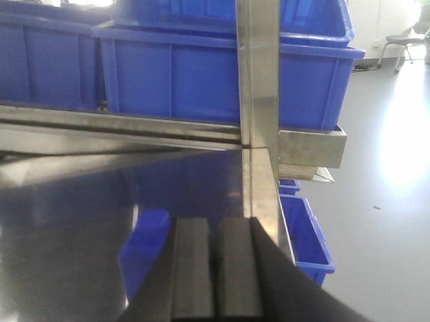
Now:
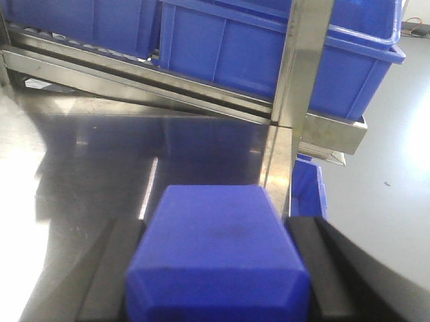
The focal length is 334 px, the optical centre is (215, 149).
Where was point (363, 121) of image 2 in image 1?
[339, 129]
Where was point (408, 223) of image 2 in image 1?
[410, 243]
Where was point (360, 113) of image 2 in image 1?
[334, 120]
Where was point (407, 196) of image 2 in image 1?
[399, 215]
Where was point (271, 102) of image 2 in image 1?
[238, 126]
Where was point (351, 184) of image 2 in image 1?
[341, 214]
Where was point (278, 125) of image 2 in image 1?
[251, 147]
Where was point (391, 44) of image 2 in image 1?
[347, 41]
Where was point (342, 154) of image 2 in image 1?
[327, 170]
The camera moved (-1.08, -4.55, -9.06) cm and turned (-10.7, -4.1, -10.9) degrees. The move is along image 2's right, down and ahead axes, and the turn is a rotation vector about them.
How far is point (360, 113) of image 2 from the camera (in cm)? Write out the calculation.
Same point in image 1: (334, 120)
Lens distortion: small
Corrected for the turn = (334, 120) rotated by (10.7, 4.1, 10.9) degrees = (375, 81)
Shift in y = 81 - 113 = -32 px
Pixels from centre = 81 - 149 = -68 px
Depth = (focal length * move down - pixels from centre * move ahead) / shift = (334 * (-4.55) - (-68) * (-9.06)) / (-32) = (-1519.7 - 616.08) / (-32) = -2135.78 / (-32) = 66.7 cm
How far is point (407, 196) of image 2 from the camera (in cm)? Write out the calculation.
Same point in image 1: (399, 215)
Lens distortion: small
Corrected for the turn = (399, 215) rotated by (10.7, 4.1, 10.9) degrees = (415, 190)
Shift in x = 415 - 407 = 8 px, too small to triangulate
Depth ~ 171.4 cm
